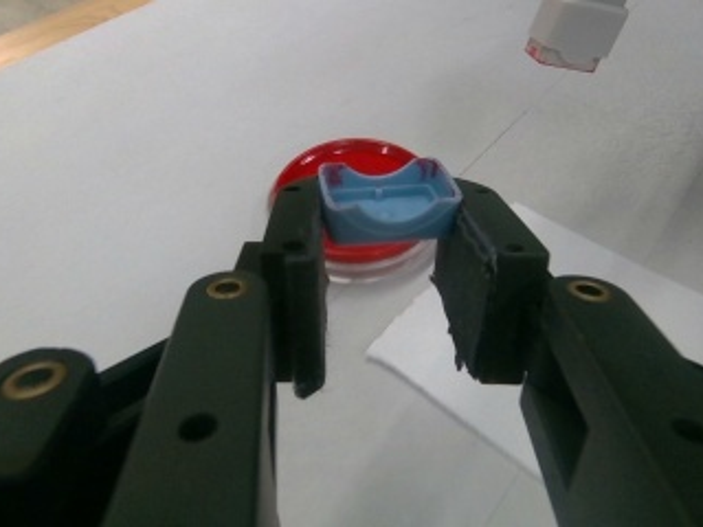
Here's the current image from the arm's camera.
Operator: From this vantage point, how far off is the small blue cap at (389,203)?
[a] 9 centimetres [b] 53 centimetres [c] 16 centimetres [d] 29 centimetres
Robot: [a] 9 centimetres
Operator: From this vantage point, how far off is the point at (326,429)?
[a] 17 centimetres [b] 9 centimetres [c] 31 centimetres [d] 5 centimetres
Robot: [a] 17 centimetres
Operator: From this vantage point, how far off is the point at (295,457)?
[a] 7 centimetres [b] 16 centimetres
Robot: [b] 16 centimetres
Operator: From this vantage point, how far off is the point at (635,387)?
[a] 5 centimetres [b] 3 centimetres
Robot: [a] 5 centimetres
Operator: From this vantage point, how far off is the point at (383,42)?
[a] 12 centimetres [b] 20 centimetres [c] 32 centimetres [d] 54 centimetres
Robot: [c] 32 centimetres
